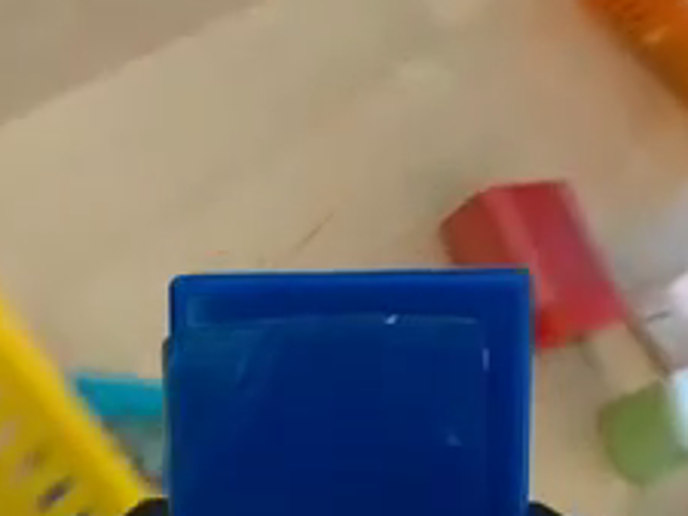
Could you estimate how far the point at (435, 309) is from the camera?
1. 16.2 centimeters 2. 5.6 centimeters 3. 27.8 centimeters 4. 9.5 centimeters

4.

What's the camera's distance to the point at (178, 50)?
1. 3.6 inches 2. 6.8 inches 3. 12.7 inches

3.

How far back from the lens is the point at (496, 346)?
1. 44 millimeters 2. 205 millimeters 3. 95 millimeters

3.

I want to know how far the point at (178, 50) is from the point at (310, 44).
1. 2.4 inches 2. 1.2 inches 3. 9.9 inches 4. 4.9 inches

1.

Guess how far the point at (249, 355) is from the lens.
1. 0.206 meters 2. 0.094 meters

2.

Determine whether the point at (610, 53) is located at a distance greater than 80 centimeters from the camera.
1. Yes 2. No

2.

